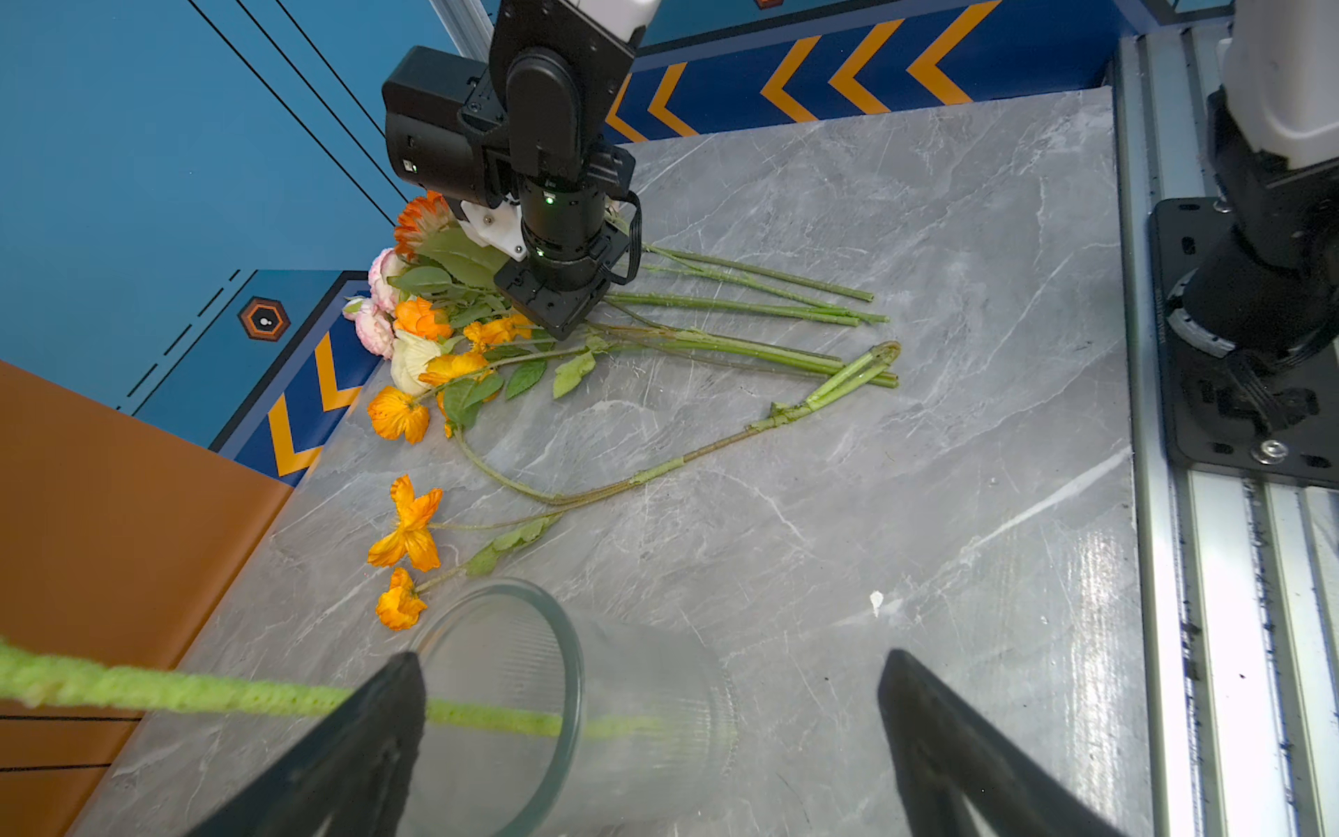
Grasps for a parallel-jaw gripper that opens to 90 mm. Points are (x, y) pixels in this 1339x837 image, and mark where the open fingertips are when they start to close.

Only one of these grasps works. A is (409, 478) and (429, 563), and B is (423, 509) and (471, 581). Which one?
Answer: A

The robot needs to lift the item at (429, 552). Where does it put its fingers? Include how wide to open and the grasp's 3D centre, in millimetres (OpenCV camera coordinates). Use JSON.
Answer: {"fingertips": [[393, 514], [454, 529]], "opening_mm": 71, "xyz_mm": [-188, 86, 385]}

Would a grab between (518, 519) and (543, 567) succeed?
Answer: Yes

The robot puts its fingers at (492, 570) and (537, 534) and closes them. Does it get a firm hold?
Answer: No

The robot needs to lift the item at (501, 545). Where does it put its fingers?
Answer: [[504, 530], [523, 578]]

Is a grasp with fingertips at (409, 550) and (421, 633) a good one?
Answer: Yes

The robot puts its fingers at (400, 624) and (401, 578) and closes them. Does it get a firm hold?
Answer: No

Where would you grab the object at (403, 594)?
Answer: [[386, 582], [434, 618]]

